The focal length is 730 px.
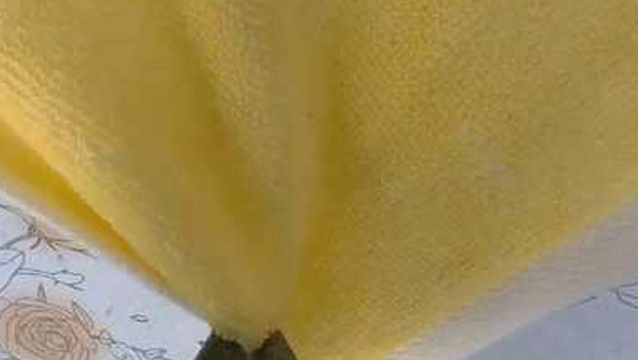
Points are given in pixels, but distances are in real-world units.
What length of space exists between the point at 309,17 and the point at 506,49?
3.7 centimetres

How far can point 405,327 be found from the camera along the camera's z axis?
15.5 cm

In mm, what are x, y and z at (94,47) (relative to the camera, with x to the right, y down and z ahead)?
(-40, -23, 127)

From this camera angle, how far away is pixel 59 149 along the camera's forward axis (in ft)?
0.417

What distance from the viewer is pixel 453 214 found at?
0.493ft

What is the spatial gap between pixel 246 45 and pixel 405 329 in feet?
0.223

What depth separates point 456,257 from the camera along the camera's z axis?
0.152 m

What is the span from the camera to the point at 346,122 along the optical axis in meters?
0.144

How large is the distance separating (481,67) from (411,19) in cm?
1.6

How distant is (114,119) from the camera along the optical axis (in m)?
0.128

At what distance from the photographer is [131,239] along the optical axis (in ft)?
0.448

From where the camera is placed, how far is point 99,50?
127 millimetres

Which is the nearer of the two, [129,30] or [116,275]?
[129,30]

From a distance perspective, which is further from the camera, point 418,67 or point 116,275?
point 116,275

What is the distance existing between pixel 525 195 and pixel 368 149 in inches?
1.30

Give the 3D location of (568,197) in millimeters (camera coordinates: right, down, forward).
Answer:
(49, 4, 150)

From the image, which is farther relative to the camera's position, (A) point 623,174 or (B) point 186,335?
(B) point 186,335

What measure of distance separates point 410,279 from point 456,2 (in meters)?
0.055

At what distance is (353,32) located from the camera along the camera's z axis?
5.47 inches

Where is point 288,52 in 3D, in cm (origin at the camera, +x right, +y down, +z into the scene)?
(-0.6, -2.3, 13.6)

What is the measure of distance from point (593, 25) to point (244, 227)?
0.241ft
